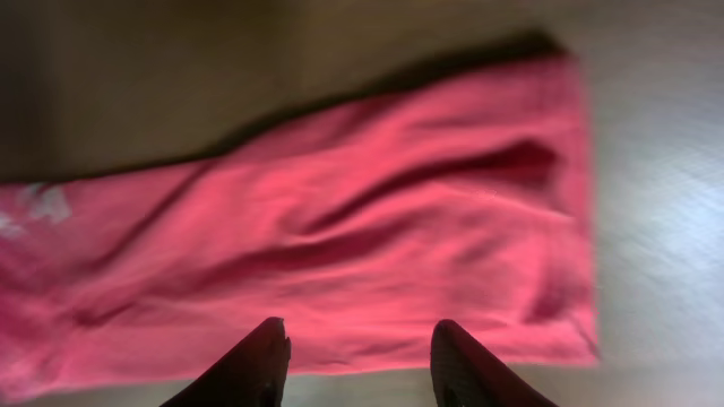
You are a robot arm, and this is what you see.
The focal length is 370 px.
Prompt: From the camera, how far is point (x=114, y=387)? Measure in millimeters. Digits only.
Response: 422

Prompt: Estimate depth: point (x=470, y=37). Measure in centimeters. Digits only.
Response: 17.0

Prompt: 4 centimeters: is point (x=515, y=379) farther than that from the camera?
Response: yep

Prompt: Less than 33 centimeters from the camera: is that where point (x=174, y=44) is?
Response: yep

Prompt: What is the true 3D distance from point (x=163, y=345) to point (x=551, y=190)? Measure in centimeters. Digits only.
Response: 35.5

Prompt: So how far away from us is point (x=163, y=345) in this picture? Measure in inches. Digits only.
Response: 13.6

